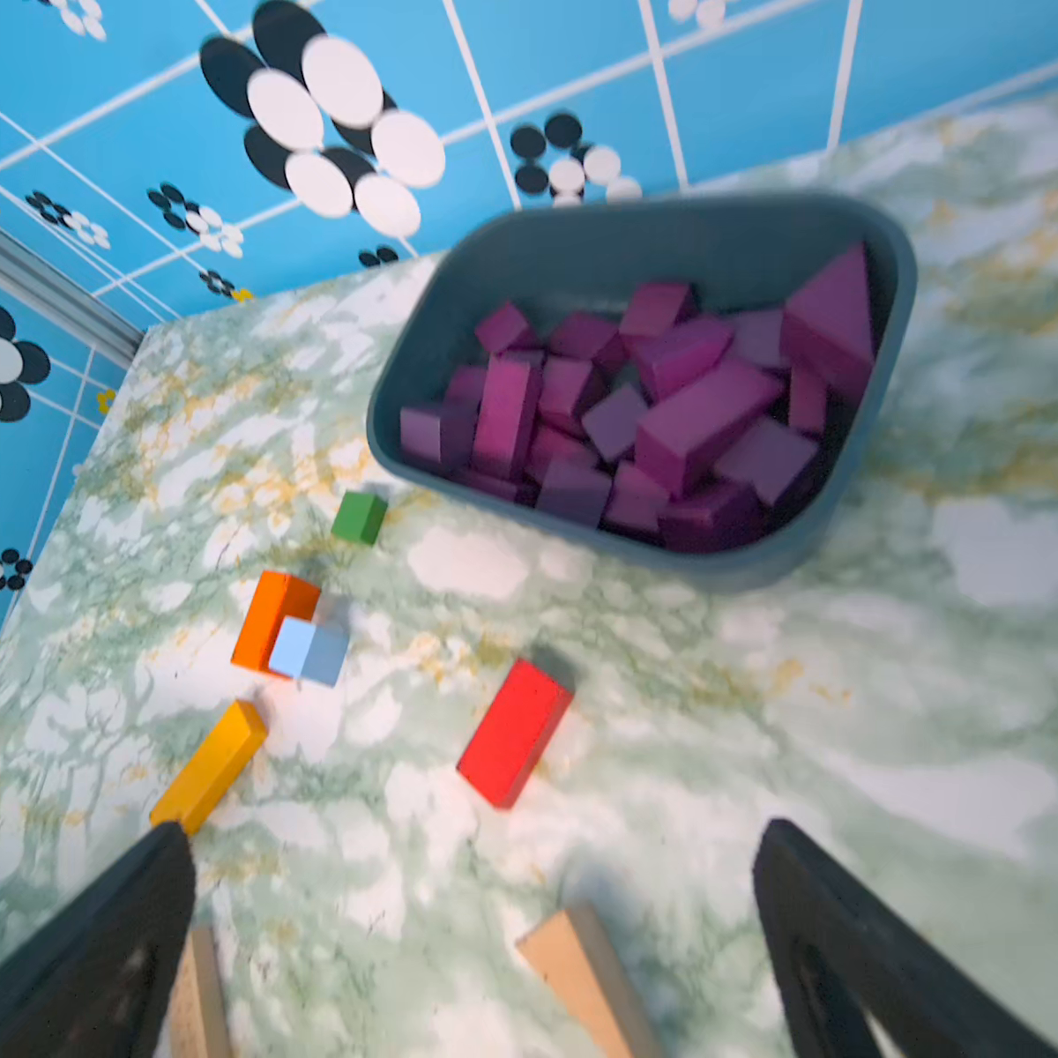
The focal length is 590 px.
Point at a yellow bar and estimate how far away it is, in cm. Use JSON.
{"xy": [221, 758], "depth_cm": 35.8}
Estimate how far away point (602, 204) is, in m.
0.30
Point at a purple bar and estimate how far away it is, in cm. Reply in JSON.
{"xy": [674, 358], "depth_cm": 27.6}
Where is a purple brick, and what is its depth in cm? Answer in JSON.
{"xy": [703, 416], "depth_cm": 25.5}
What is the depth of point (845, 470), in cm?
20.1
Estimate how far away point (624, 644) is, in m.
0.28
